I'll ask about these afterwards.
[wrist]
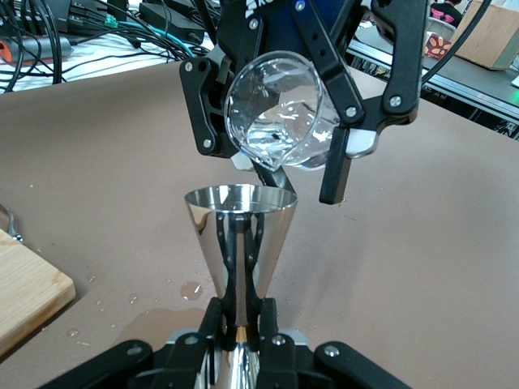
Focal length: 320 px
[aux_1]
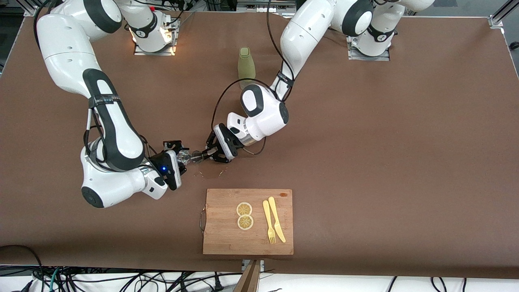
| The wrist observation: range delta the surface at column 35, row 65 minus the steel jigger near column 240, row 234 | 34 centimetres |
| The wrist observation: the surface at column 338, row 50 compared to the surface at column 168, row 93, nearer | the surface at column 338, row 50 |
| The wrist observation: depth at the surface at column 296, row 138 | 17 centimetres |
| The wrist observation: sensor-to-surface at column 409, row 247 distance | 38 centimetres |
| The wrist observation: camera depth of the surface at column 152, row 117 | 45 centimetres |
